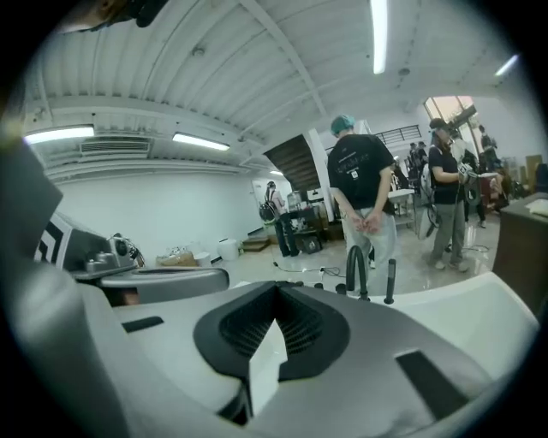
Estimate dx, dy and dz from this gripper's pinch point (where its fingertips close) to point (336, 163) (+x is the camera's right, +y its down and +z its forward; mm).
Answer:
(460, -439, 759)

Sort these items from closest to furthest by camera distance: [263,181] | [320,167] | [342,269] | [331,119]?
[342,269]
[331,119]
[320,167]
[263,181]

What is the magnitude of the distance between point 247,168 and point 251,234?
2.298 m

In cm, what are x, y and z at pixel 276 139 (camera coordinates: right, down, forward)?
(2.9, -186.2, 288.5)

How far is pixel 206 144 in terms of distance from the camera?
6.784ft

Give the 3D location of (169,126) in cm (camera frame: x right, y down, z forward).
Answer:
(-181.7, -154.4, 156.5)

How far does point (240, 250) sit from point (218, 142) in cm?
272.2

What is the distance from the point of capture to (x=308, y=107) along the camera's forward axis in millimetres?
2139

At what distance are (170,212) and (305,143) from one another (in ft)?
12.688

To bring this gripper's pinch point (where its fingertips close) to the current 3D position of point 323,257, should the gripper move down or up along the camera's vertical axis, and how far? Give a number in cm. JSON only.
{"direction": "down", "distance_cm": 67.0}

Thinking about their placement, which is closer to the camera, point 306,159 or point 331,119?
point 331,119

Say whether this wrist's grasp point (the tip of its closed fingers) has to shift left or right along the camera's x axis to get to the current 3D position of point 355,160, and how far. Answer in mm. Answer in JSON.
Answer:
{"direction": "right", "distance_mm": 549}

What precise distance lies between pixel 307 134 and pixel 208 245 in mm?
3768

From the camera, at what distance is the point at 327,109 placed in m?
2.189

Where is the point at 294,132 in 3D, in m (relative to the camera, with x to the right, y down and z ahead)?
(0.462, -1.936, 2.654)

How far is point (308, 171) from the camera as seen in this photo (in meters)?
4.172

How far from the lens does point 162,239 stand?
2.232 metres

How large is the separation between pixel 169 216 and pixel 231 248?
1.656m

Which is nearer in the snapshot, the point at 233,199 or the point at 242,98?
the point at 242,98

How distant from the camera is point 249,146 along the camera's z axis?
3248 mm

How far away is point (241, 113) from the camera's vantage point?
6.424 ft

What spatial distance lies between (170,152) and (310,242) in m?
3.597

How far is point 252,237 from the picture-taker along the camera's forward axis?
4256 mm

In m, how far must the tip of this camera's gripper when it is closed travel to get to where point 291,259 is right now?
2.435

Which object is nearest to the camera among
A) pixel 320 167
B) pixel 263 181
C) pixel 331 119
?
pixel 331 119

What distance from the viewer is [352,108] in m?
1.972

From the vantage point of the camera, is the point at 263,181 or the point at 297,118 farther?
the point at 263,181
